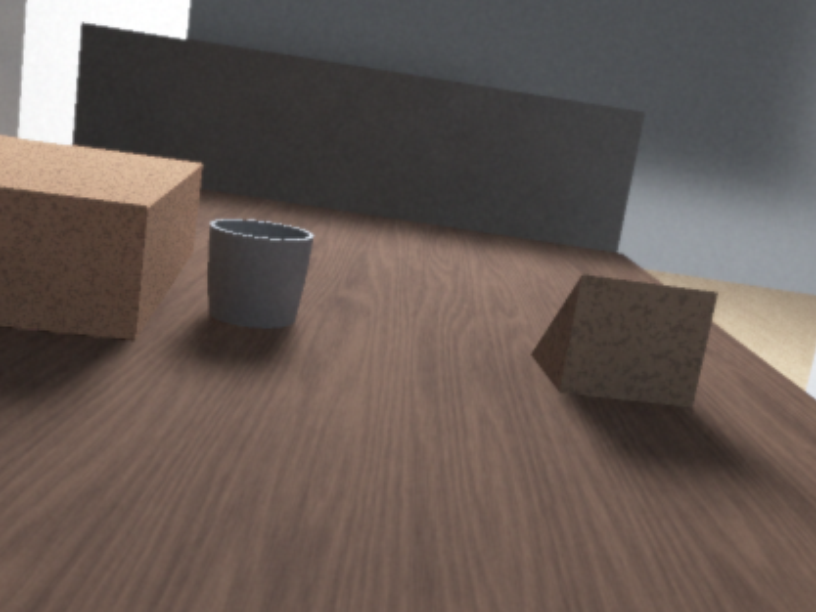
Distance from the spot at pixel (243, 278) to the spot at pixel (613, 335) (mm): 170 millimeters
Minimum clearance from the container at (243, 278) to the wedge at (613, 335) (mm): 118 millimeters
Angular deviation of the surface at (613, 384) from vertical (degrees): 0 degrees
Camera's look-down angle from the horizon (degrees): 13 degrees
